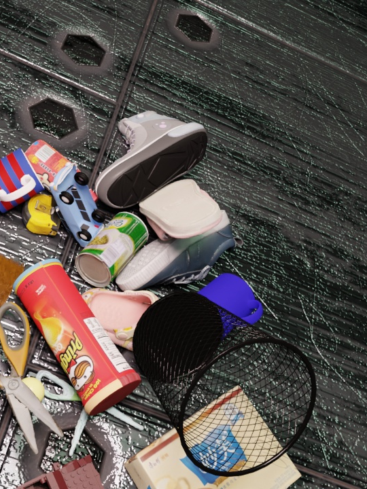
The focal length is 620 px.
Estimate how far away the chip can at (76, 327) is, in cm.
87.8
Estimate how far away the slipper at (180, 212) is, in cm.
99.7
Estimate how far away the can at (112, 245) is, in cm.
99.0
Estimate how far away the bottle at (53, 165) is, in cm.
103.5
